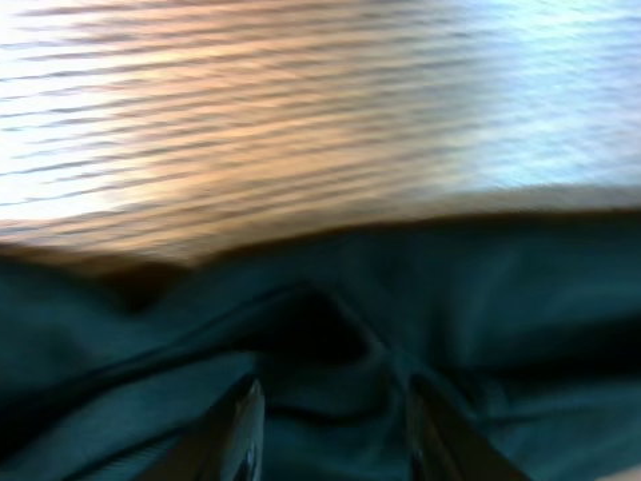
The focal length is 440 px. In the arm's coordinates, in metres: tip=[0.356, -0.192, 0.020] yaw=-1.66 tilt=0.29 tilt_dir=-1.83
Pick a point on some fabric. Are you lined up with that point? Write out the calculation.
Fabric: at (576, 322)
Going straight down, the gripper lands at: (307, 318)
Offset right in the picture ≈ 0.101 m
Offset up in the picture ≈ -0.026 m
Picture right, in the arm's axes = (cos(yaw), sin(yaw)) = (cos(-1.66), sin(-1.66)) = (-0.089, -0.996)
Picture up, in the arm's axes = (-sin(yaw), cos(yaw)) = (0.996, -0.089)
Move = offset right * picture right + offset up * picture up = 0.101 * (-0.089, -0.996) + (-0.026) * (0.996, -0.089) = (-0.035, -0.098) m
New position = tip + move = (0.356, -0.192) + (-0.035, -0.098) = (0.321, -0.290) m
Length of the move = sqrt((-0.035)^2 + (-0.098)^2) = 0.104 m
Lined up (within 0.02 m)? 0.104 >= 0.02, so no
